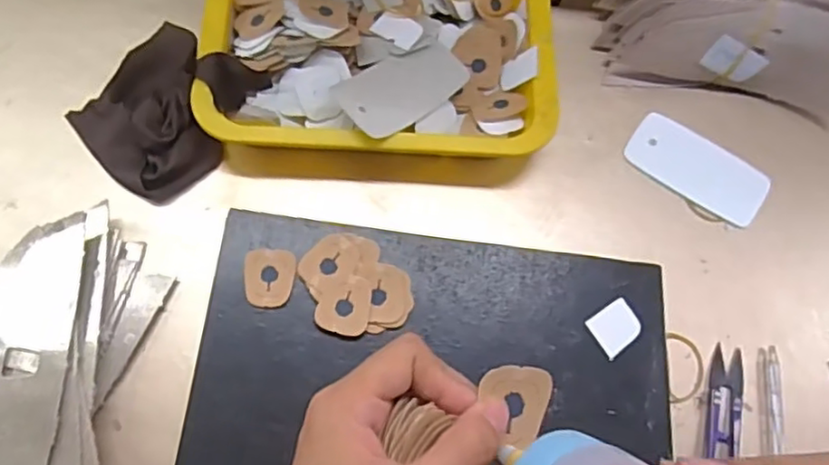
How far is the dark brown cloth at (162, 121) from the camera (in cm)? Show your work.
Endpoints: (111, 177), (233, 57)
True size: about 12.5 cm
Size in the image = sqrt((233 - 111)^2 + (177 - 57)^2) = 171 px
Focal length: about 650 px
Depth = focal length * true size / size in the image = 650 * 12.5 / 171 = 47.5 cm
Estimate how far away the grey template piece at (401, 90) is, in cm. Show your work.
Endpoints: (349, 118), (458, 59)
True size: about 8.9 cm
Size in the image = sqrt((458 - 349)^2 + (118 - 59)^2) = 124 px
Depth = focal length * true size / size in the image = 650 * 8.9 / 124 = 46.7 cm
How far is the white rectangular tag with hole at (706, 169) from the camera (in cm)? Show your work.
Endpoints: (632, 133), (760, 209)
True size: about 11.2 cm
Size in the image = sqrt((760 - 632)^2 + (209 - 133)^2) = 149 px
Depth = focal length * true size / size in the image = 650 * 11.2 / 149 = 48.9 cm
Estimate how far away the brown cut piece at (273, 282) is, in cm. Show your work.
Endpoints: (270, 248), (270, 308)
True size: about 4.0 cm
Size in the image = 308 - 248 = 60 px
Depth = focal length * true size / size in the image = 650 * 4.0 / 60 = 43.3 cm
